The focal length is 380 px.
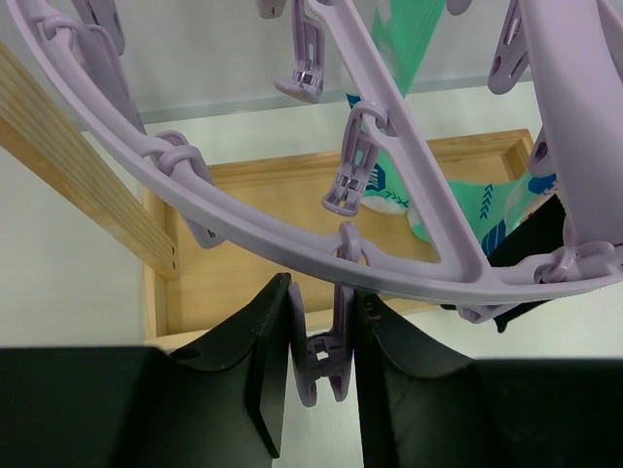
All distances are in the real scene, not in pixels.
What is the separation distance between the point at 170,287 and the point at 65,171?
0.917ft

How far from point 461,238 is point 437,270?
0.011 metres

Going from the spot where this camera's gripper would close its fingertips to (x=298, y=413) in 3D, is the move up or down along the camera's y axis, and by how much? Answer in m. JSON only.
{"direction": "down", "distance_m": 0.201}

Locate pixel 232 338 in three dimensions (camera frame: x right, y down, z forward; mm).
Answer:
(-19, 23, 85)

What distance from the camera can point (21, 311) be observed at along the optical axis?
49.0 cm

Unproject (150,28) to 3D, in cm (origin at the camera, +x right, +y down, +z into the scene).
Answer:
(-21.4, -26.5, 48.5)

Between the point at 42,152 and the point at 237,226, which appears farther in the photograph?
the point at 42,152

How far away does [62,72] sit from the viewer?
0.342 feet

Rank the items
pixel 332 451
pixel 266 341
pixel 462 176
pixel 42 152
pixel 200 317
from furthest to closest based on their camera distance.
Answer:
pixel 462 176 → pixel 200 317 → pixel 332 451 → pixel 42 152 → pixel 266 341

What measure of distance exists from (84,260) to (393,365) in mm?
562

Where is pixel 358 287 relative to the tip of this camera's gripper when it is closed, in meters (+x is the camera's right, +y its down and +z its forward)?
(0.010, -0.005, -0.049)

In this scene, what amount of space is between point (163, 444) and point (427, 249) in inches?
20.96

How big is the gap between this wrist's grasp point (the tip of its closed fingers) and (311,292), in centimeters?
37.1

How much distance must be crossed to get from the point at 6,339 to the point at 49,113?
15.34 inches

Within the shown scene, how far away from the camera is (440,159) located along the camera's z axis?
588mm

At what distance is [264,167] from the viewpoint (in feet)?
1.735

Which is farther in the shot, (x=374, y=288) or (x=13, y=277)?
(x=13, y=277)

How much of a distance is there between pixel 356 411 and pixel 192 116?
19.83 inches

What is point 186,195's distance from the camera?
0.318ft

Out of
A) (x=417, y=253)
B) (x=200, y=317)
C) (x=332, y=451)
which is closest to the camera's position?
(x=332, y=451)

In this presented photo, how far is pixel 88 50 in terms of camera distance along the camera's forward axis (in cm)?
11.7

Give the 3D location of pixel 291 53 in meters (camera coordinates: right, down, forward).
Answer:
(-0.037, -0.266, 0.554)

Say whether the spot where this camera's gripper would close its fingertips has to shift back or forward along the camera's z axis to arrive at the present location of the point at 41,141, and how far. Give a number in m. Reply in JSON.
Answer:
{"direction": "forward", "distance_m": 0.077}

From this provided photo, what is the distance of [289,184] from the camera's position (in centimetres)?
57.0

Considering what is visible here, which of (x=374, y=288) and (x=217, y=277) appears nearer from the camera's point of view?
(x=374, y=288)

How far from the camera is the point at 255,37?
0.522 meters

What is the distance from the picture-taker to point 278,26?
512 mm
